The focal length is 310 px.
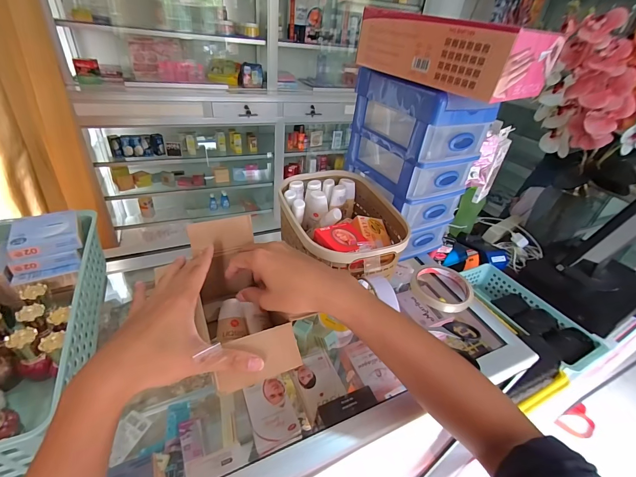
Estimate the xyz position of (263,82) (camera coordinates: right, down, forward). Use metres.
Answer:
(-0.301, -0.855, 1.677)

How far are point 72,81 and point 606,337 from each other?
6.844ft

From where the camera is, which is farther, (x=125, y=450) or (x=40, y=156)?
(x=40, y=156)

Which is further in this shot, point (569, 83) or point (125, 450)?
point (569, 83)

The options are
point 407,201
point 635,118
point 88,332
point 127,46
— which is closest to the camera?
point 88,332

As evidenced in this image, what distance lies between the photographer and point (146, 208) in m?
1.713

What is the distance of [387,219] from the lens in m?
0.482

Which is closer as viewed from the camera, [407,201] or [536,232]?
[407,201]

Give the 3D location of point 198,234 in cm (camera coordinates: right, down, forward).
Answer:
(-14.2, -0.5, 36.3)

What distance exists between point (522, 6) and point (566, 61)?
5.723ft

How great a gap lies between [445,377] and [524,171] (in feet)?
8.433

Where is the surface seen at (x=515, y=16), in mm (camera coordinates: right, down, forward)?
(1312, -1475, 2033)

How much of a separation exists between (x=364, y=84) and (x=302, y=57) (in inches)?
65.26

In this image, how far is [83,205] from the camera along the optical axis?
1395 mm

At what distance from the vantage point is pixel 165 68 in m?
1.485

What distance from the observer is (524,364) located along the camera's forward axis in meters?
0.414

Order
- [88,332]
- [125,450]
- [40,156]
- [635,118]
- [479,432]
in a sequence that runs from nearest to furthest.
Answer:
[479,432], [88,332], [125,450], [635,118], [40,156]

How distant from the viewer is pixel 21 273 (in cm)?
34.5

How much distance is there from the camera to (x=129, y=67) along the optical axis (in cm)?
164.5

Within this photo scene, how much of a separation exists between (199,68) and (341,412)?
166.5cm

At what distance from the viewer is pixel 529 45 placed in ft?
1.033

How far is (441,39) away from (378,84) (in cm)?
12.8

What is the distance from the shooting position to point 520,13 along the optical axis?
79.92 inches
